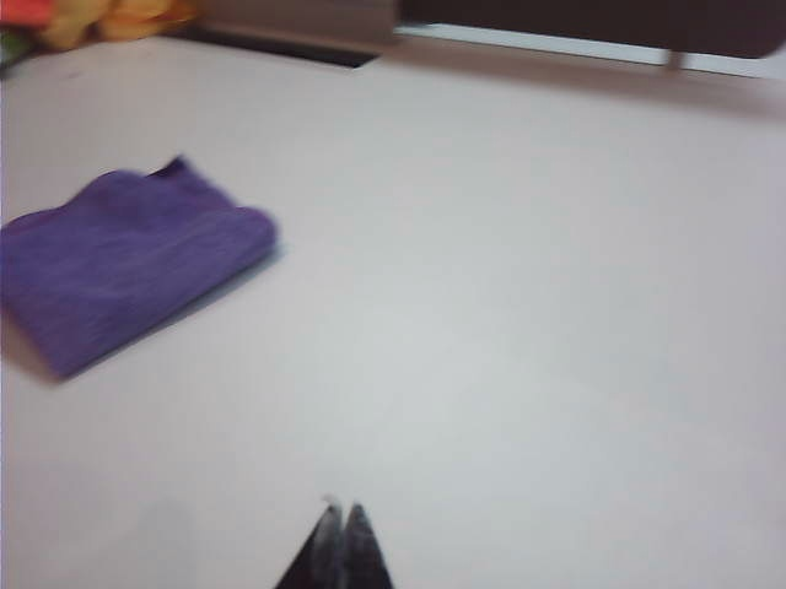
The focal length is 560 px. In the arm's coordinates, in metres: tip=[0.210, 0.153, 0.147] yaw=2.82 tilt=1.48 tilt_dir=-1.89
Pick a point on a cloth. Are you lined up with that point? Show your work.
Cloth: at (117, 263)
Where the gripper would land if lowered vertically: below the picture
Error right in the picture ≈ -0.176 m
Error up in the picture ≈ 0.232 m
Picture right, in the arm's axes = (cos(yaw), sin(yaw)) = (cos(2.82), sin(2.82)) = (-0.949, 0.316)
Picture up, in the arm's axes = (-sin(yaw), cos(yaw)) = (-0.316, -0.949)
Move = error right × picture right + error up × picture up = -0.176 × (-0.949, 0.316) + 0.232 × (-0.316, -0.949) = (0.094, -0.276) m
Target = tip + move = (0.210, 0.153) + (0.094, -0.276) = (0.304, -0.123) m
Distance to move = √(0.094² + (-0.276)²) = 0.292 m
Lined up (within 0.02 m)? 0.292 ≥ 0.02, so no
